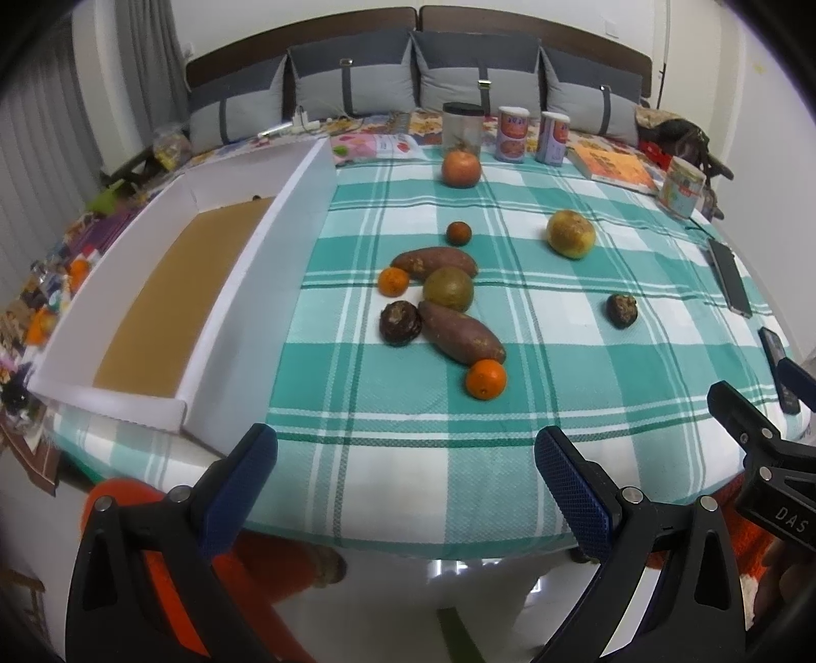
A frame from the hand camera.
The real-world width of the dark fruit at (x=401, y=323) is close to four centimetres.
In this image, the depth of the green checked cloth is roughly twenty-three centimetres.
